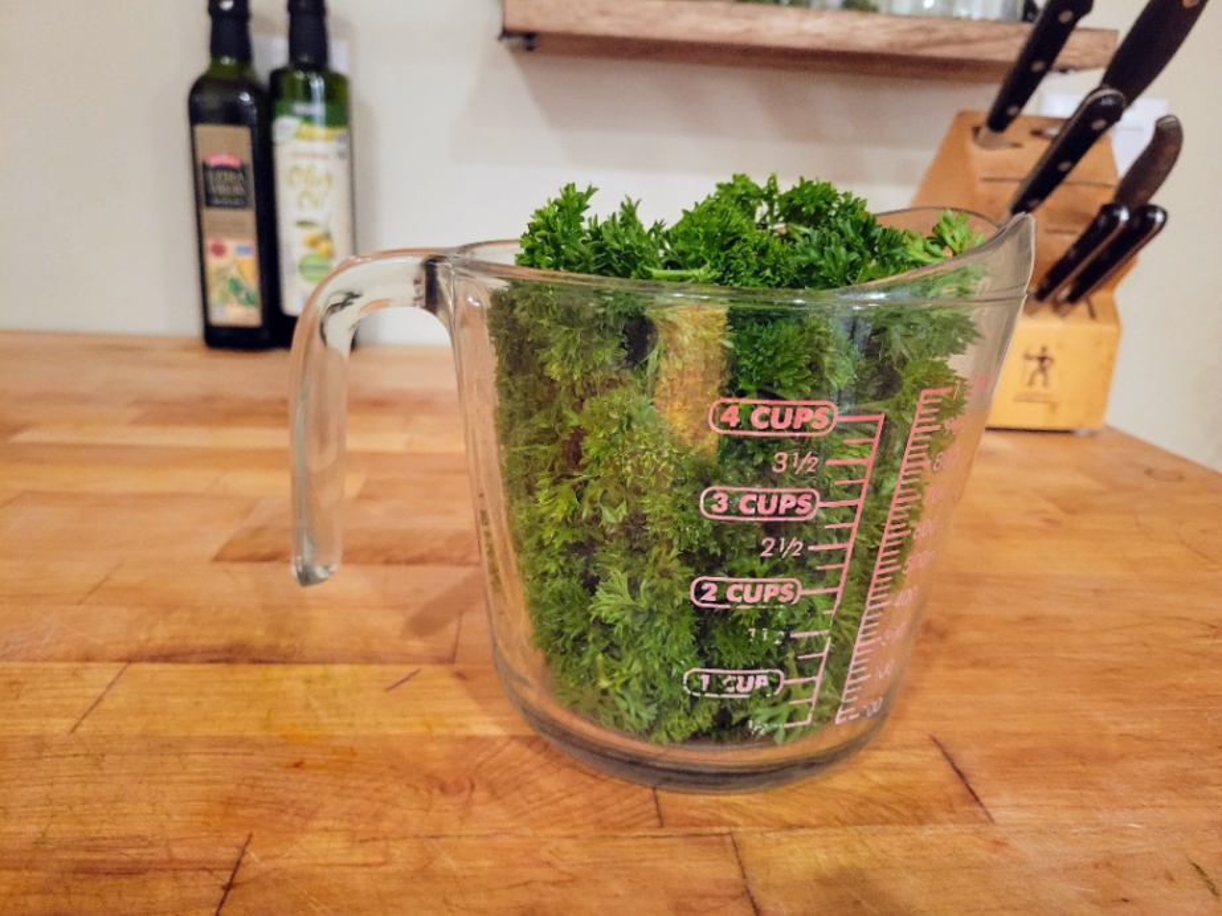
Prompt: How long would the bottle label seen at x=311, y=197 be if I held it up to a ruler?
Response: Roughly 12.8 centimeters.

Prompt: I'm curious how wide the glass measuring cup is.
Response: Roughly 16.2 centimeters.

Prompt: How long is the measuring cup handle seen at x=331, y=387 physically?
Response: Roughly 9.7 centimeters.

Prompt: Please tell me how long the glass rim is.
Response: Roughly 13.2 centimeters.

